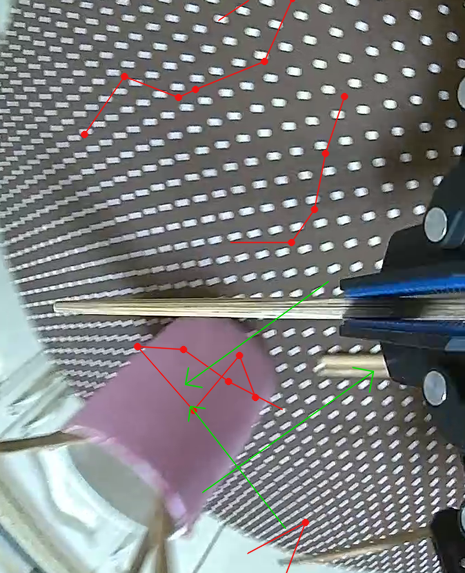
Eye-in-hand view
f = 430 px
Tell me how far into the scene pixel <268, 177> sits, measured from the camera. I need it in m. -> 0.203 m
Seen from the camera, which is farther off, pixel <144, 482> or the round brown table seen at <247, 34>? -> Pixel <144, 482>
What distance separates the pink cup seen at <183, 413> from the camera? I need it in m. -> 0.196 m
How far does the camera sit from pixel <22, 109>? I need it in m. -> 0.254 m
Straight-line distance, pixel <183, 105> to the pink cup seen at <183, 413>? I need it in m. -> 0.154 m
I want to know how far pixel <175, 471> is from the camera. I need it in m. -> 0.176 m
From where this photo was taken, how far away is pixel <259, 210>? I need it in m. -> 0.214 m
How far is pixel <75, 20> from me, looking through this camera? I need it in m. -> 0.205 m
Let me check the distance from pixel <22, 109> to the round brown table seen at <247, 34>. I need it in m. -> 0.173 m
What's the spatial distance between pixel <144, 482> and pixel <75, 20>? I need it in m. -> 0.275 m
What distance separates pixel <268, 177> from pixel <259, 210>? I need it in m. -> 0.019 m
